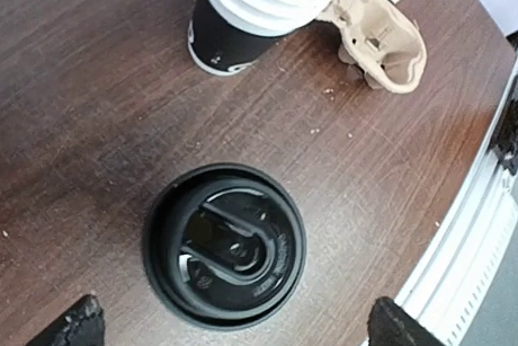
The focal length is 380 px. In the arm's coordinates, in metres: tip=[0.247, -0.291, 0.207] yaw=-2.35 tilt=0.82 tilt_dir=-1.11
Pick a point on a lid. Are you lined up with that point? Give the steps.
Lid: pixel (224, 239)
Spot straight below the gripper: (182, 292)
Gap right in the picture ≈ 0.021 m
Gap up in the picture ≈ 0.026 m
Picture right, in the arm's axes = (cos(yaw), sin(yaw)) = (cos(-2.35), sin(-2.35)) = (-0.703, -0.711)
Picture up, in the arm's axes = (-sin(yaw), cos(yaw)) = (0.711, -0.703)
Move = gap right * picture right + gap up * picture up = 0.021 * (-0.703, -0.711) + 0.026 * (0.711, -0.703) = (0.004, -0.033) m
New position = tip + move = (0.247, -0.291) + (0.004, -0.033) = (0.251, -0.324) m
Length of the move = sqrt(0.004^2 + (-0.033)^2) = 0.033 m
Lined up (within 0.02 m)? 0.033 >= 0.02, so no
